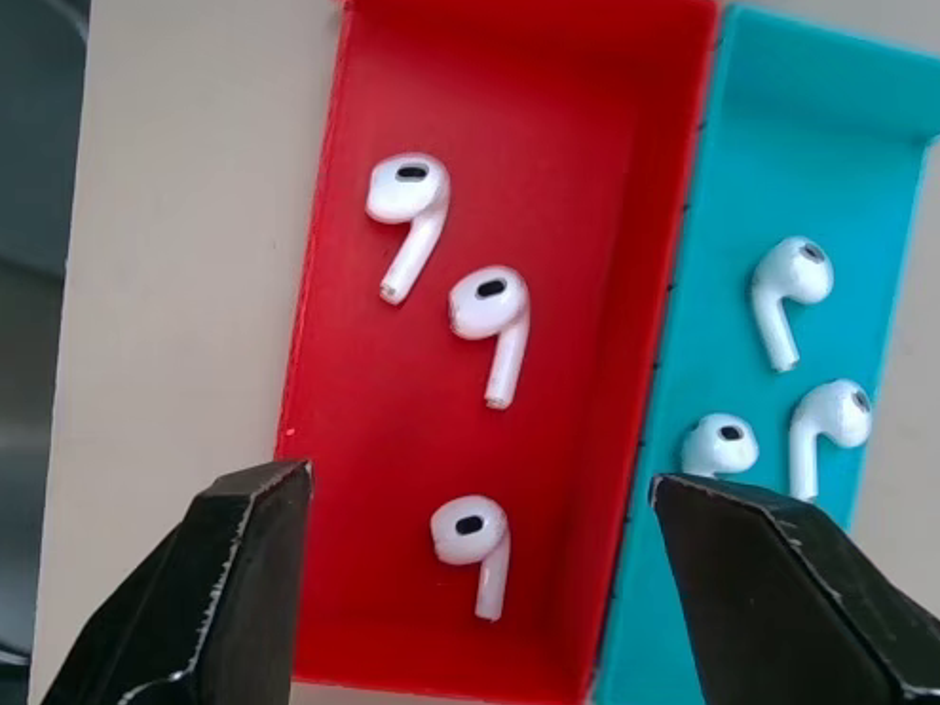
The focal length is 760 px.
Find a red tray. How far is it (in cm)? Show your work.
Pixel: (557, 103)
Endpoints: (299, 307), (652, 358)
Apparent size = √((652 − 299)² + (358 − 307)²) = 357 px
Physical size ≈ 8.1 cm
Distance = focal length × physical size ÷ apparent size = 760 × 8.1 ÷ 357 = 17.2 cm
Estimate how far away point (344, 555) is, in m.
0.183
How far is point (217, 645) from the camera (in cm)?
6.2
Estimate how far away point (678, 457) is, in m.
0.190
